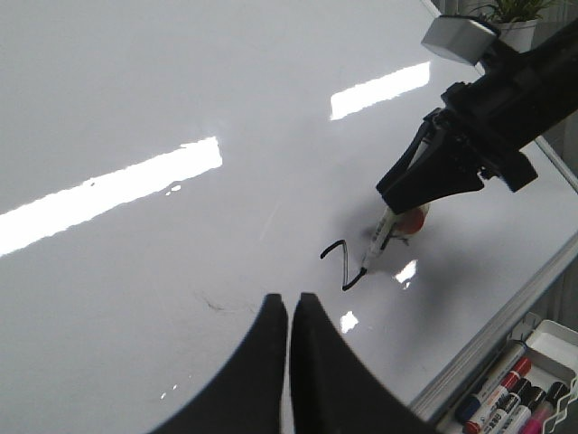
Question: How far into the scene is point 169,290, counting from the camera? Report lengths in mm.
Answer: 310 mm

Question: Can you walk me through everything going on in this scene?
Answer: A black robotic gripper reaches in from the upper right, holding a white and reddish object against a glossy whiteboard. There is a short dark curved mark on the board, and bright lights reflect off its surface. At the lower right, several markers lie in a light-coloured holder below the board's metallic edge.

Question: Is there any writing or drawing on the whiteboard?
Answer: Yes, a short dark squiggle.

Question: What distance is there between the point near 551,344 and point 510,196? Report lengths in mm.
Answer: 290 mm

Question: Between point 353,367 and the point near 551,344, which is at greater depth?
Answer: the point near 551,344

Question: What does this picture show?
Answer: A black robotic gripper holds a white and reddish object up to a whiteboard that has a small dark squiggle on it.

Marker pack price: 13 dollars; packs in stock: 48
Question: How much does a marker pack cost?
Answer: 13 dollars

